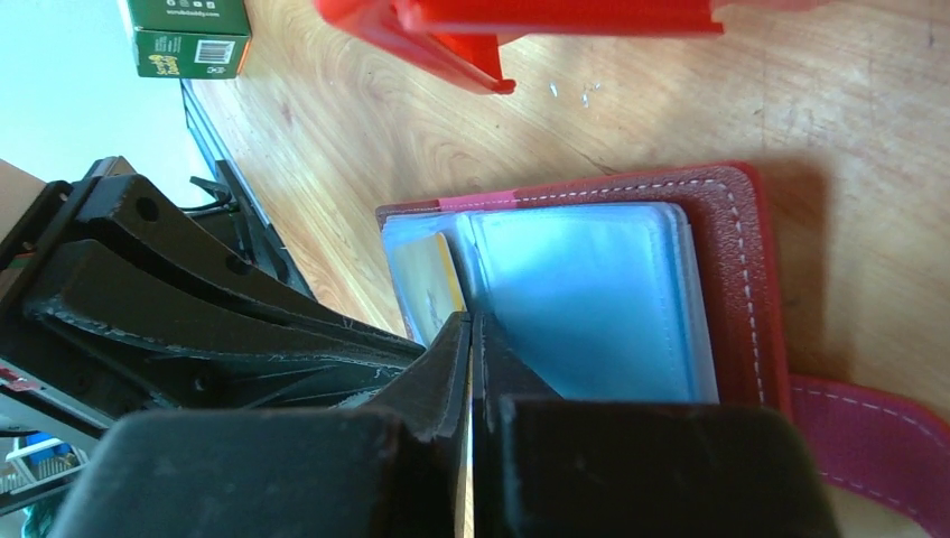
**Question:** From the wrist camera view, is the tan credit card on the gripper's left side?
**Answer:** Yes.

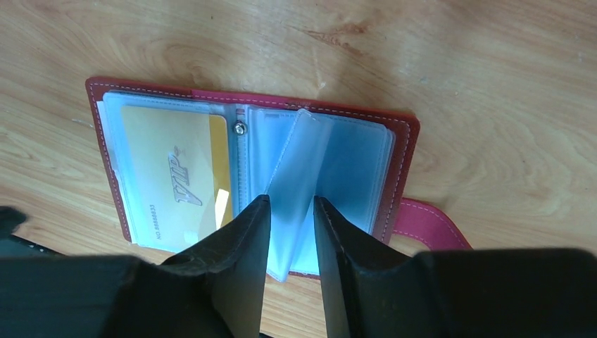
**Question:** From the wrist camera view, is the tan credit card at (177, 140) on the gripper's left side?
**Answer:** Yes.

